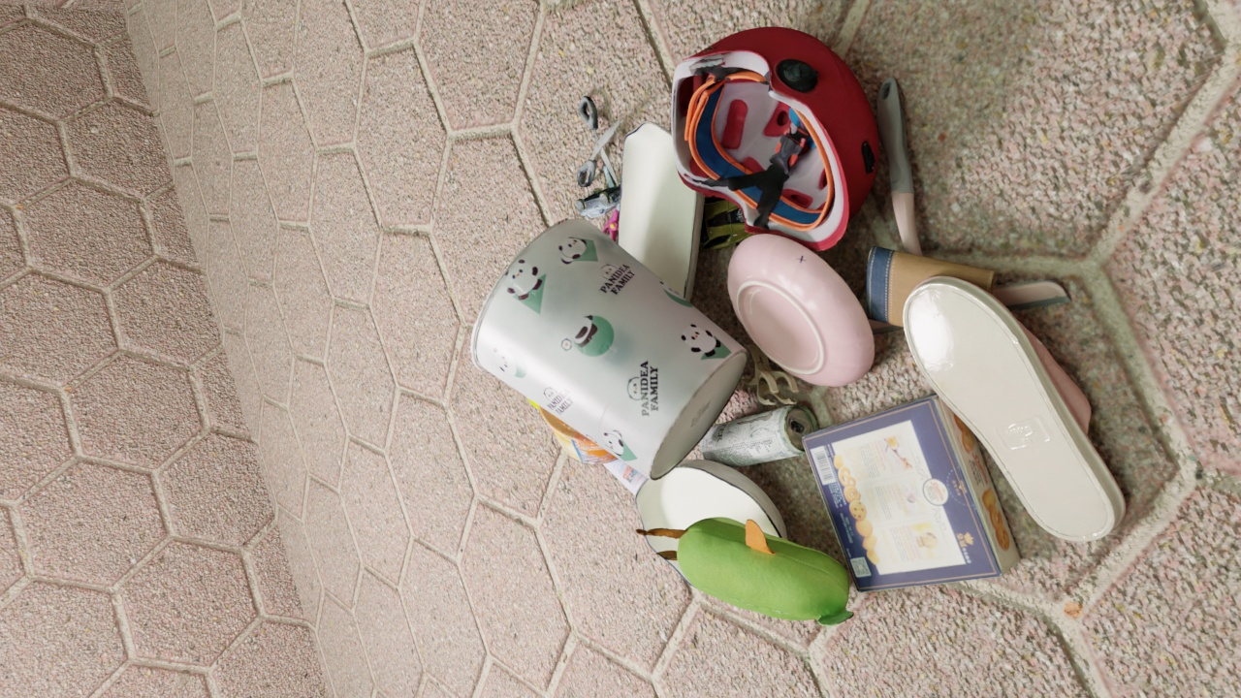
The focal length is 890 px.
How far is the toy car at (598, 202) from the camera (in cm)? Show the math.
Edges: (577, 210), (620, 190)
Actual size ≈ 6.5 cm
Size in pixels = √((620 - 577)² + (210 - 190)²) = 47 px
Distance = focal length × actual size / size in pixels = 890 × 6.5 / 47 = 123.1 cm
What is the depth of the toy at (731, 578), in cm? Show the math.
Edges: (636, 530), (841, 622)
Actual size ≈ 25.4 cm
Size in pixels = √((841 - 636)² + (622 - 530)²) = 225 px
Distance = focal length × actual size / size in pixels = 890 × 25.4 / 225 = 100.5 cm
